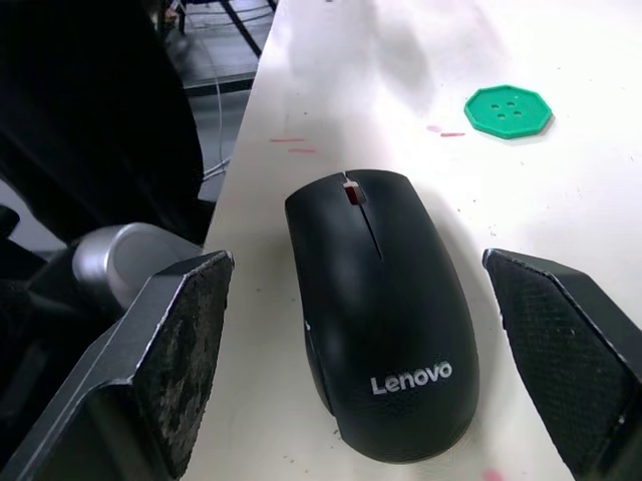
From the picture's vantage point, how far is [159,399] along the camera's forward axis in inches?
2.41

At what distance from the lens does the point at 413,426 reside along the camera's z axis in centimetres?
12.3

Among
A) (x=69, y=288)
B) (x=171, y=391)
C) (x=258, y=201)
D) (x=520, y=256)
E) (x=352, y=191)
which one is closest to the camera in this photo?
(x=171, y=391)

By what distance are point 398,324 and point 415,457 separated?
43 mm

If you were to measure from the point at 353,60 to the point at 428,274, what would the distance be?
0.698ft

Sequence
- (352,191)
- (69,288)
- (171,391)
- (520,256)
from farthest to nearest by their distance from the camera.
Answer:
(69,288), (352,191), (520,256), (171,391)

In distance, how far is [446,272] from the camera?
0.155 m

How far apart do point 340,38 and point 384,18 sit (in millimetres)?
47

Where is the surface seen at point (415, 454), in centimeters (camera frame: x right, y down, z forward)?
(3.0, 7.1, 12.6)

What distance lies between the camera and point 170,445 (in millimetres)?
63

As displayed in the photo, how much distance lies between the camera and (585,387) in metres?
0.064

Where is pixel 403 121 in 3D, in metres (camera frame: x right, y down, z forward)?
(0.052, -0.073, 0.249)

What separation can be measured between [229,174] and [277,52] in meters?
0.139

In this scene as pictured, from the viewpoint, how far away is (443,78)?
0.893 feet

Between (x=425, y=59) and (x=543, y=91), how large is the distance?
8.5cm

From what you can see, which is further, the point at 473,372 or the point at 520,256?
the point at 473,372

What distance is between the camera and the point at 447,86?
0.266 metres

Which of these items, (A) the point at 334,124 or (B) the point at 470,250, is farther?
(A) the point at 334,124

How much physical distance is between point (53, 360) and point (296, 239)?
224mm

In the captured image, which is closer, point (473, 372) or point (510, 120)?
point (473, 372)

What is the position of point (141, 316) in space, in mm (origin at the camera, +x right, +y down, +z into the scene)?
(-30, 13, 65)

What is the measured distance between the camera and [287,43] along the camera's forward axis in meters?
0.323

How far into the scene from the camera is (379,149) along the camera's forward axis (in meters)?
0.237
